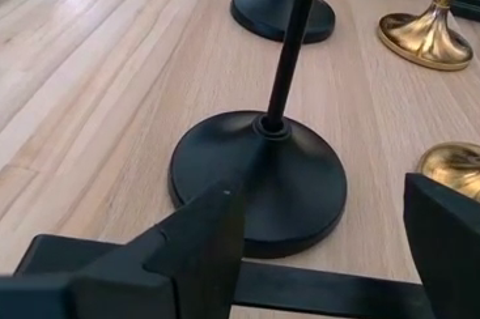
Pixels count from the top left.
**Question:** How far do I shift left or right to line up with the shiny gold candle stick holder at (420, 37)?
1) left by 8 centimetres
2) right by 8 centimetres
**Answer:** 2) right by 8 centimetres

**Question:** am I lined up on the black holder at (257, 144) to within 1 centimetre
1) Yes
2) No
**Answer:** 2) No

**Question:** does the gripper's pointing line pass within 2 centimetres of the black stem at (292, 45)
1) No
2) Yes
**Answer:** 1) No

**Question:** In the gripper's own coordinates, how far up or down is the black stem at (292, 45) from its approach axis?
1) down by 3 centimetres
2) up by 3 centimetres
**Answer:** 2) up by 3 centimetres

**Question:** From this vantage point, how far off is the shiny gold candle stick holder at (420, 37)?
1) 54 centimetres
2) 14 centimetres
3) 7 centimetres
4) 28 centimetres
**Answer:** 4) 28 centimetres

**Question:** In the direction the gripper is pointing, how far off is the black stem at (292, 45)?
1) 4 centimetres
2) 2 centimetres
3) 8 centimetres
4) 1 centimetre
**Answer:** 1) 4 centimetres

